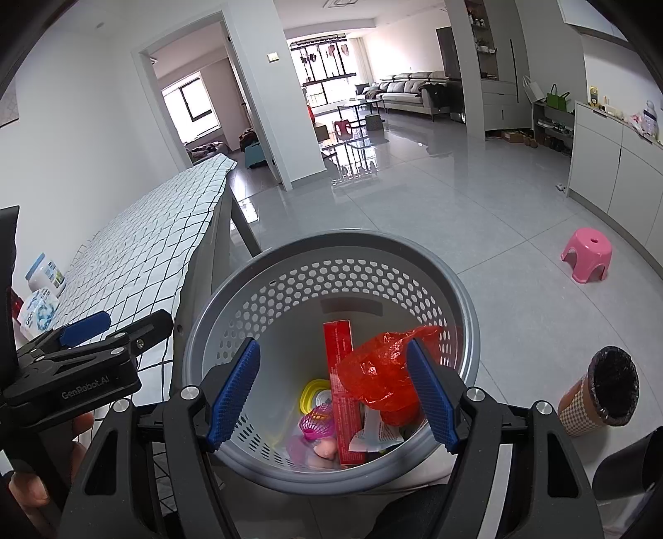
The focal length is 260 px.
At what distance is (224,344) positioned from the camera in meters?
0.263

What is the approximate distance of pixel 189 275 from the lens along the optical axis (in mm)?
270

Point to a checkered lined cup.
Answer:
[597, 394]

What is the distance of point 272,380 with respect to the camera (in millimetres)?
346

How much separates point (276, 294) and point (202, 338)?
11.5cm

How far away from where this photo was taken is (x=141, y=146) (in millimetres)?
1516

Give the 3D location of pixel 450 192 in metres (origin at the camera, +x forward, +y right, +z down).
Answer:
(1.666, 0.879, -0.675)

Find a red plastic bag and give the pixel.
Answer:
[381, 373]

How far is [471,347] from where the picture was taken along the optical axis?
157mm

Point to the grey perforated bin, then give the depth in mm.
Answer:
(332, 265), 317 mm

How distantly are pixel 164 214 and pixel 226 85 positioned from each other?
579.4cm

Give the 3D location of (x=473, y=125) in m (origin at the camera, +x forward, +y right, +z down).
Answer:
(2.424, 1.795, -2.015)

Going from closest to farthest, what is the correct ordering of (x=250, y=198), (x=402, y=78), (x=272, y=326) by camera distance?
(x=272, y=326)
(x=250, y=198)
(x=402, y=78)

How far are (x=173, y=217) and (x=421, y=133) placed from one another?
11.411 ft

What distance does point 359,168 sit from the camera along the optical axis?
2329 mm

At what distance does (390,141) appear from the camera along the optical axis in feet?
9.283

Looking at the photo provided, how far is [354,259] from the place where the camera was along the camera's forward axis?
0.996 feet

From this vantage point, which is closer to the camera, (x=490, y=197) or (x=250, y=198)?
(x=490, y=197)

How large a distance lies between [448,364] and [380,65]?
22.633 ft

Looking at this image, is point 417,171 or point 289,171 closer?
point 417,171
